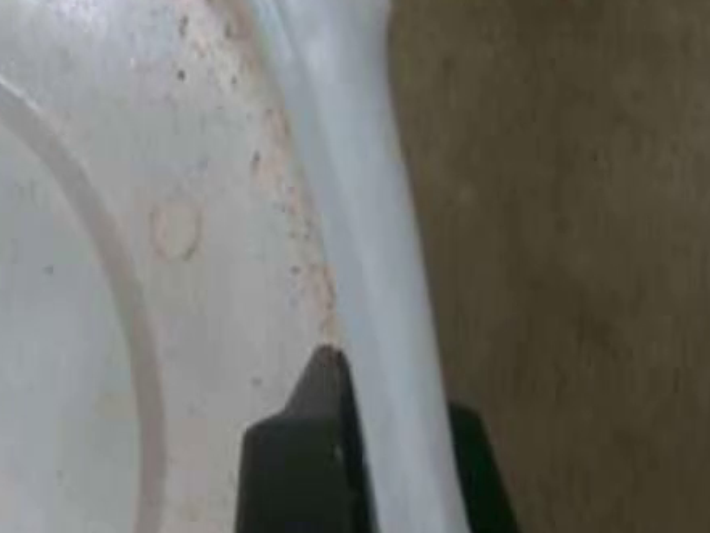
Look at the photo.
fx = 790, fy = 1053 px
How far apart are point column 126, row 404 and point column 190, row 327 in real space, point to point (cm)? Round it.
2 cm
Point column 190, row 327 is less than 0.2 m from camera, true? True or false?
true
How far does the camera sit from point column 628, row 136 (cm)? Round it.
68 cm
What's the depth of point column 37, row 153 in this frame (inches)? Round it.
7 in
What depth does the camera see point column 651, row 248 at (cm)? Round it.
69 cm
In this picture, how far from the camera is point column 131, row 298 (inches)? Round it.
7 in
